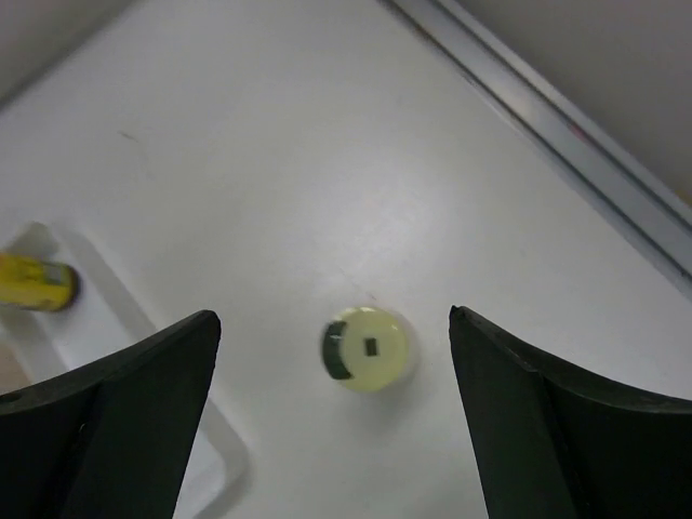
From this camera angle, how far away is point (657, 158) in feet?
1.155

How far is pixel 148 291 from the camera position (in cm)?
36.3

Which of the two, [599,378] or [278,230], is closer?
[599,378]

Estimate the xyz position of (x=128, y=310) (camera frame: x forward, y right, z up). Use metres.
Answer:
(0.360, -0.186, -0.041)

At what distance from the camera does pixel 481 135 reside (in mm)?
353

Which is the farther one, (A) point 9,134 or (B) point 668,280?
(A) point 9,134

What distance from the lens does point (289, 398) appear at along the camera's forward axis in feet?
1.089

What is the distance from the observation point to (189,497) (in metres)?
0.323

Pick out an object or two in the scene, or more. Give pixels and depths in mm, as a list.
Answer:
- yellow-capped amber bottle (38,283): 330 mm
- cream squeeze bottle (369,348): 225 mm

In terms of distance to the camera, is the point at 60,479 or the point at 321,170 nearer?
the point at 60,479

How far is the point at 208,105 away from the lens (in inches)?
15.41

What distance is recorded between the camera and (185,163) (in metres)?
0.382

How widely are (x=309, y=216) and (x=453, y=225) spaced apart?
0.118 m

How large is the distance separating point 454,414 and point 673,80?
29.2 cm

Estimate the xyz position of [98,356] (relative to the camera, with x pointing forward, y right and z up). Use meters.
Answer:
(0.356, -0.209, -0.079)

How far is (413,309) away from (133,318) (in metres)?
0.233

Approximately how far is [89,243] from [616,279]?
1.434 ft

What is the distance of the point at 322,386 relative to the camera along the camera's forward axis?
1.085 feet
